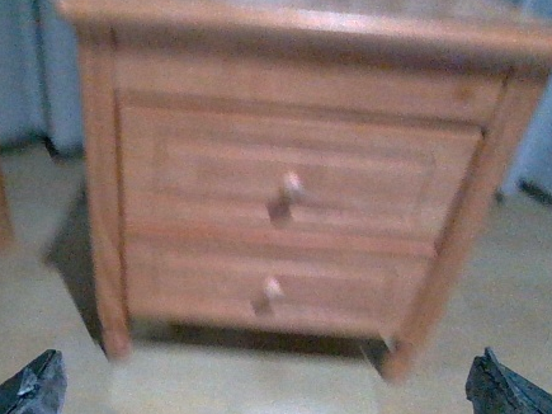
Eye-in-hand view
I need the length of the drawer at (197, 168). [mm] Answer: 366 millimetres
